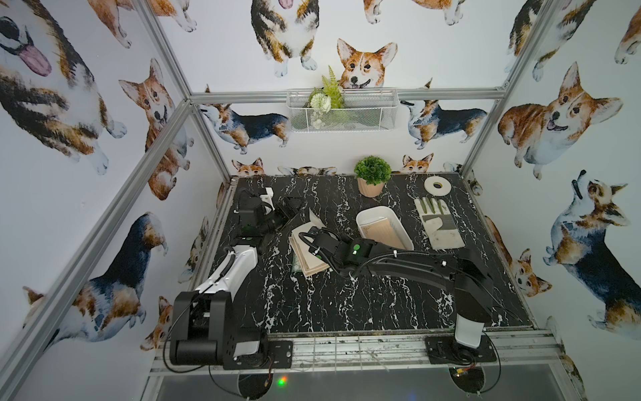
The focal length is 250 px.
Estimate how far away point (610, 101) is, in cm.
61.8
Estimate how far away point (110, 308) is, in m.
0.599
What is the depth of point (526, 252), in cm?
89.2
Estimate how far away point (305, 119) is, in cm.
88.4
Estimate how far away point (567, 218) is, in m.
0.735
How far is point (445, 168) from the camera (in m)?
1.266
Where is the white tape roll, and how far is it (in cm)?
(446, 187), 118.6 cm
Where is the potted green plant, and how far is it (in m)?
(372, 172), 1.013 m
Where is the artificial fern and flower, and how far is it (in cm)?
(330, 96), 82.9 cm
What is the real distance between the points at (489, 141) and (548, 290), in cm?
61.4
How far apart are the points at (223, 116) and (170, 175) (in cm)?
33.0
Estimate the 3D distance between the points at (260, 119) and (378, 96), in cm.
48.4
